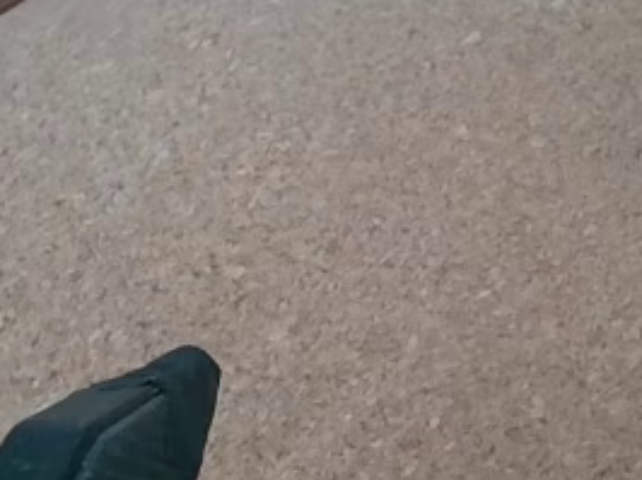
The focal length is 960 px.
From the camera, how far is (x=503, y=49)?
23.8 cm

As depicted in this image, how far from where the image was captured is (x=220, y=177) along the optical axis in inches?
9.09

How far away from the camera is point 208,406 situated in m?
0.109

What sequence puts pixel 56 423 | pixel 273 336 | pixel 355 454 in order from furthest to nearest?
pixel 273 336, pixel 355 454, pixel 56 423

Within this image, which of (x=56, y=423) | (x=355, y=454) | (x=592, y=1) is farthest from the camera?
(x=592, y=1)

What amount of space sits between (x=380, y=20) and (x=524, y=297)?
10.8cm

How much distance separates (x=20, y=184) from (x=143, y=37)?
0.061m

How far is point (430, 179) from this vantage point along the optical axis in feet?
0.695

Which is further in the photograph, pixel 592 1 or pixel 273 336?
pixel 592 1

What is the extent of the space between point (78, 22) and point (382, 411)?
0.583ft

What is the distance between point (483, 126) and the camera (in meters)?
0.220

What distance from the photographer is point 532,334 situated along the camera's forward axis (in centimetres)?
17.5

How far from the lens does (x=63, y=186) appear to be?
0.243m

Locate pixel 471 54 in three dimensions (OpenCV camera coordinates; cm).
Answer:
(3.8, -4.7, 24.0)

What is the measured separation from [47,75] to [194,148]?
6.5 centimetres

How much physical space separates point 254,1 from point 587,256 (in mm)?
140

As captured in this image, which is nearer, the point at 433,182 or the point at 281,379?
the point at 281,379

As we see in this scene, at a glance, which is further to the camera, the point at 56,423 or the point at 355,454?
the point at 355,454

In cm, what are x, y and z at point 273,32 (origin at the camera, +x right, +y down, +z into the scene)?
(-1.2, -5.6, 26.8)

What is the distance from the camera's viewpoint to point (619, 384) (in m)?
0.162

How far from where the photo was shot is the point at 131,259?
218 mm

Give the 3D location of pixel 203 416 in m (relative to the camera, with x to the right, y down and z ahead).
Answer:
(-0.013, 0.019, 0.106)

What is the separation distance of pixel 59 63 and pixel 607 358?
0.185 metres
